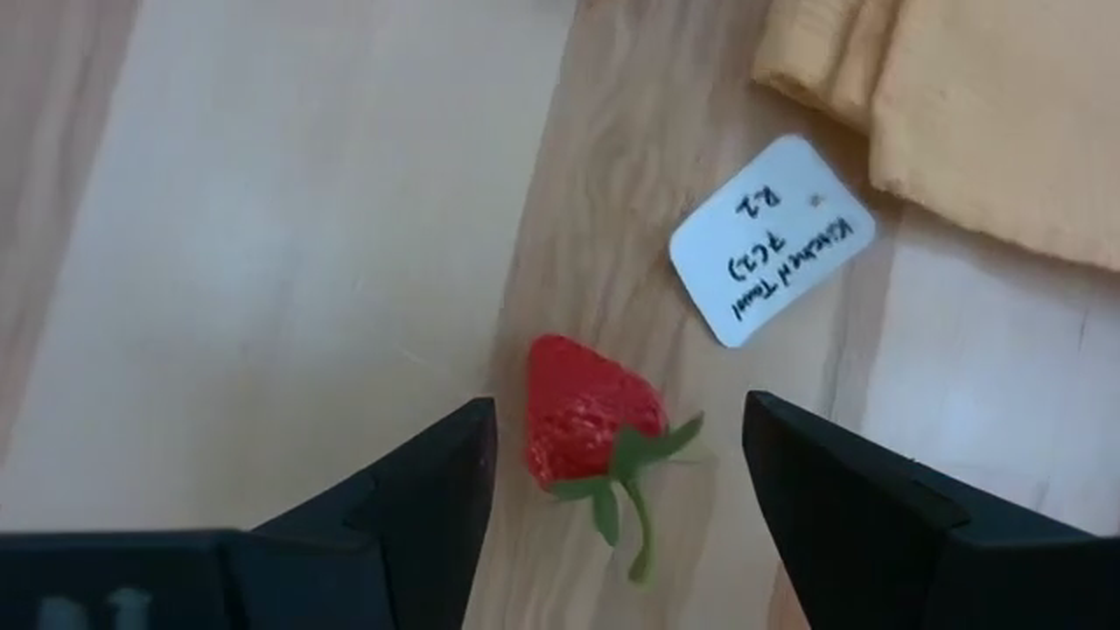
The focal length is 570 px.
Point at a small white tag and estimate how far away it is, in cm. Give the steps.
Position in the image: (779, 228)
Edge pixels: (690, 295), (838, 180)
Size in pixels = √((838 − 690)² + (295 − 180)²) = 187 px
Actual size ≈ 4.7 cm
Depth = focal length × actual size / size in pixels = 570 × 4.7 / 187 = 14.3 cm
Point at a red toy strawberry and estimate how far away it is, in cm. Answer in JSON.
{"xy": [601, 434], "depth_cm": 11.0}
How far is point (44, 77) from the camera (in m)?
0.113
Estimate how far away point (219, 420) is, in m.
0.121
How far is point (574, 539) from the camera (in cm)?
14.0
